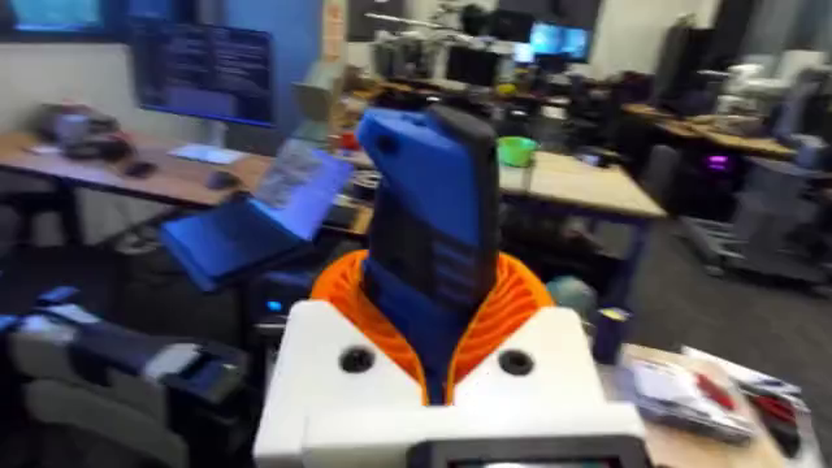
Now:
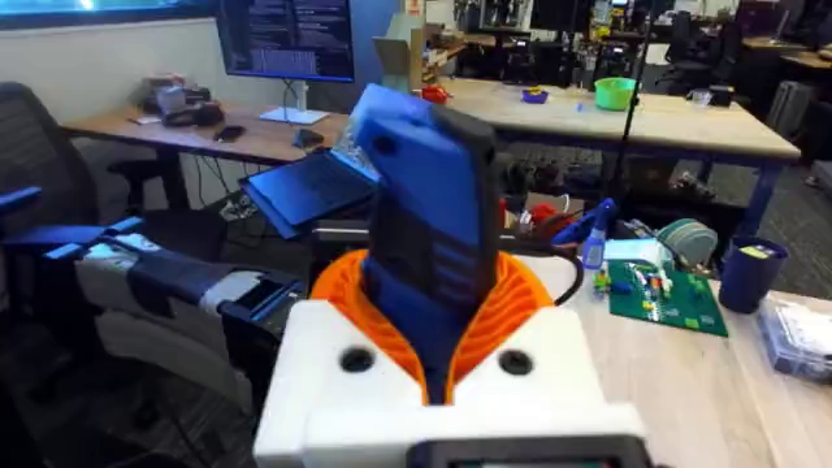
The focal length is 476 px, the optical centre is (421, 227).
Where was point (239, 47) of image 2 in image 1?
[153, 82]
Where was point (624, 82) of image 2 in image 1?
[525, 142]
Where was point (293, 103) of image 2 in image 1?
[208, 140]
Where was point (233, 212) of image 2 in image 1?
[133, 246]
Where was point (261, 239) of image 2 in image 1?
[166, 277]
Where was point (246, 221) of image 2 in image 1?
[149, 258]
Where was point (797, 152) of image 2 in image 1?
[664, 213]
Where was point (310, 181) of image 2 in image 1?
[229, 231]
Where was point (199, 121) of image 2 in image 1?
[105, 155]
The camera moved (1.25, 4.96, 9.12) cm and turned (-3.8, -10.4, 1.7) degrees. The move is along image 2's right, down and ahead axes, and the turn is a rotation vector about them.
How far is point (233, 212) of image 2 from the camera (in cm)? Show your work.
Same point in image 1: (133, 246)
Lens distortion: small
Without the rotation = (133, 246) rotated by (3.8, 10.4, -1.7) degrees = (241, 221)
Parallax in y = 221 - 212 = 9 px, too small to triangulate
Depth ≈ 279.0 cm
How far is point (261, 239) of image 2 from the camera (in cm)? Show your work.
Same point in image 1: (166, 277)
Lens distortion: small
Without the rotation = (166, 277) rotated by (3.8, 10.4, -1.7) degrees = (270, 248)
Parallax in x = 270 - 261 = 9 px, too small to triangulate
Depth ≈ 254.1 cm
